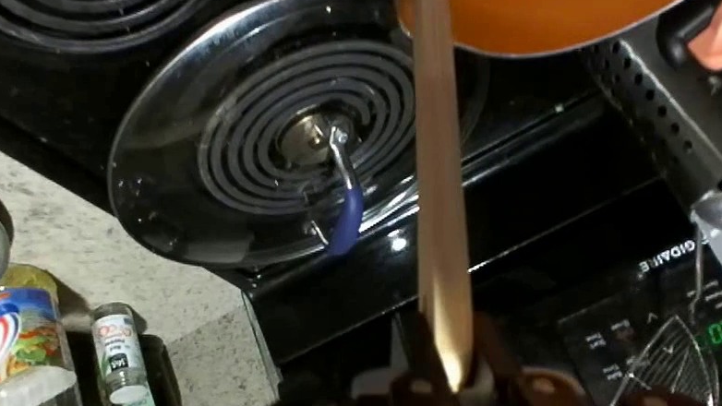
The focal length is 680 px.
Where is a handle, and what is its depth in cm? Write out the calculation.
Pixel: (440, 181)
Endpoints: (416, 172), (461, 169)
Size in pixels = sqrt((461 - 416)**2 + (172 - 169)**2) = 45 px
Actual size ~ 1.1 cm
Distance = focal length * actual size / size in pixels = 680 * 1.1 / 45 = 16.6 cm
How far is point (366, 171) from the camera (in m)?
0.59
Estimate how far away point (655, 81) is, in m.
0.45
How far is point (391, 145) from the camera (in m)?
0.57
